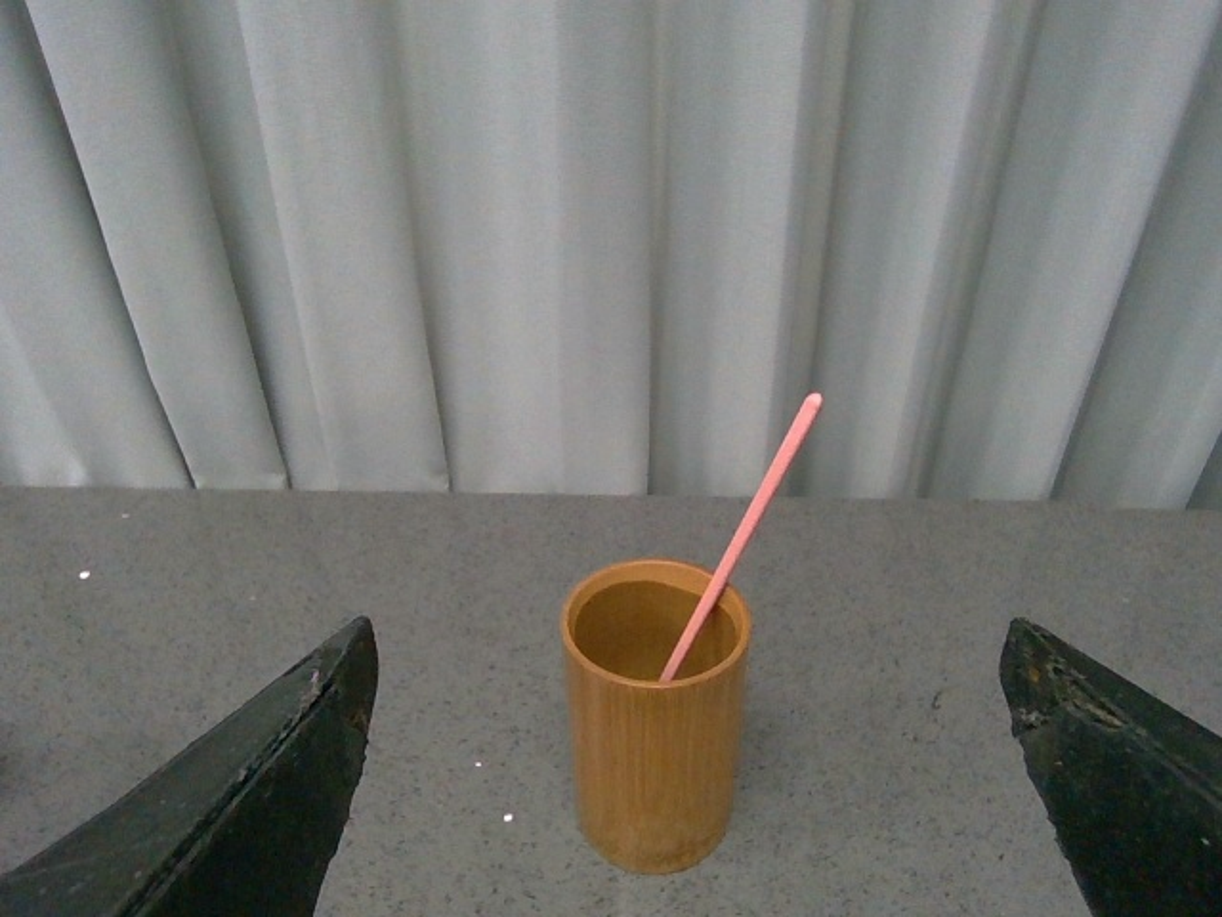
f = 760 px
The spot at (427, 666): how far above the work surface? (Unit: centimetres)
0.0 centimetres
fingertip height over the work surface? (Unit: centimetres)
28.3 centimetres
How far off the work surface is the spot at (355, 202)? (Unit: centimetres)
24.3 centimetres
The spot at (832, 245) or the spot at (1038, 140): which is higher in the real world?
the spot at (1038, 140)
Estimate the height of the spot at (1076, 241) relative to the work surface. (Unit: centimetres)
21.0 centimetres
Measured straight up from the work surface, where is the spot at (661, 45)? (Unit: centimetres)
33.7 centimetres
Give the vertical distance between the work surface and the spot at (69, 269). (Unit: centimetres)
19.5 centimetres
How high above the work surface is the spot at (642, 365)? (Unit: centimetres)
11.2 centimetres
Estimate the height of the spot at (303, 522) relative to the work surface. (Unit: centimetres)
0.0 centimetres
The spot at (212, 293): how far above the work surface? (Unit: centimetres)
17.6 centimetres
